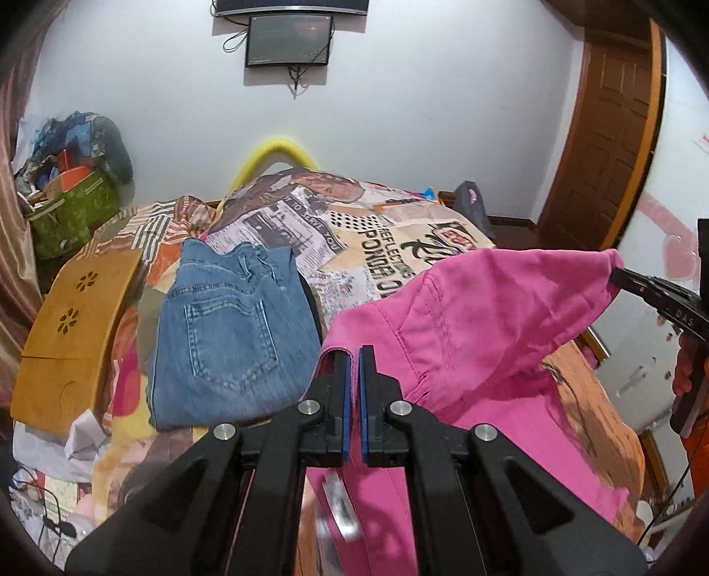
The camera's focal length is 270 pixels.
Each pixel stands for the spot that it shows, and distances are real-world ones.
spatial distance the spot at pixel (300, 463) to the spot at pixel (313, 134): 4.9 ft
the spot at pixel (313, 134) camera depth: 4.1 ft
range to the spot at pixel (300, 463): 0.2 ft
